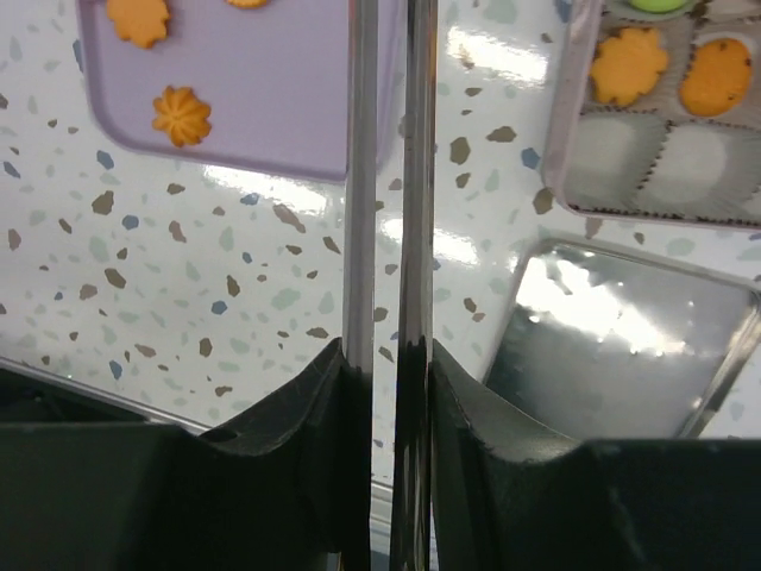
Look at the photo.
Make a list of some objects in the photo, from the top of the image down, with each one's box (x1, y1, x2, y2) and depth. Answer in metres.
1. purple tray: [77, 0, 401, 182]; 0.326 m
2. gray rectangular tray: [542, 0, 761, 230]; 0.286 m
3. orange oval object: [590, 27, 669, 107]; 0.278 m
4. orange oval object: [680, 38, 751, 117]; 0.281 m
5. orange flower-shaped object: [152, 86, 212, 148]; 0.332 m

